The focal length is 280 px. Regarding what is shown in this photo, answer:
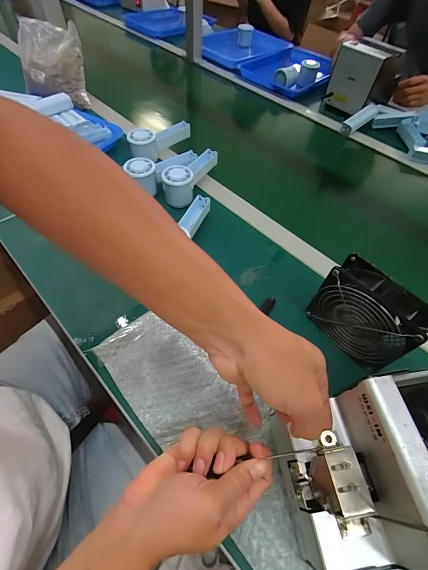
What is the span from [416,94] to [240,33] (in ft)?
2.237

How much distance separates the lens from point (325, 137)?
820mm

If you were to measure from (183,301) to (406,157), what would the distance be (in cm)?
78.8

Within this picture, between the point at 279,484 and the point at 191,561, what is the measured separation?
2.421 feet

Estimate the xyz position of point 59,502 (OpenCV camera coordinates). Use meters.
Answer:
(-0.189, 0.266, 0.359)

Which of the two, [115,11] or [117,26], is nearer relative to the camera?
[117,26]

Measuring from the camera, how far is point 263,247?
0.493m

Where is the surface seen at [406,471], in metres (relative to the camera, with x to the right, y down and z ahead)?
(0.134, 0.129, 0.200)

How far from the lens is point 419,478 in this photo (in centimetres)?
19.5

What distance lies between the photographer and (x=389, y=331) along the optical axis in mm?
316

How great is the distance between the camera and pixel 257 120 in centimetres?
94.6

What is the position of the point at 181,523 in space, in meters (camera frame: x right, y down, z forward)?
(-0.024, 0.175, 0.216)

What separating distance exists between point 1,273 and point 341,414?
745 millimetres

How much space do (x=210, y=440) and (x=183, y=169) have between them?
1.441 feet

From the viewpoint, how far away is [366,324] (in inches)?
13.24

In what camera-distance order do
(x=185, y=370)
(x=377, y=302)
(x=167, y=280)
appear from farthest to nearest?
(x=185, y=370) > (x=377, y=302) > (x=167, y=280)

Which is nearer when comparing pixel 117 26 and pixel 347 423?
pixel 347 423

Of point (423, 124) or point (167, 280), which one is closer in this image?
point (167, 280)

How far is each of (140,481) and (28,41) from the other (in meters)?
0.943

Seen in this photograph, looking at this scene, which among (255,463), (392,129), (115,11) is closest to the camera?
(255,463)

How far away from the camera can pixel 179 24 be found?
3.688 feet

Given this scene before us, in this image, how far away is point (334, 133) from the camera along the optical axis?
2.548ft

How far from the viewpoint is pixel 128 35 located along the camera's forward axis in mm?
1151
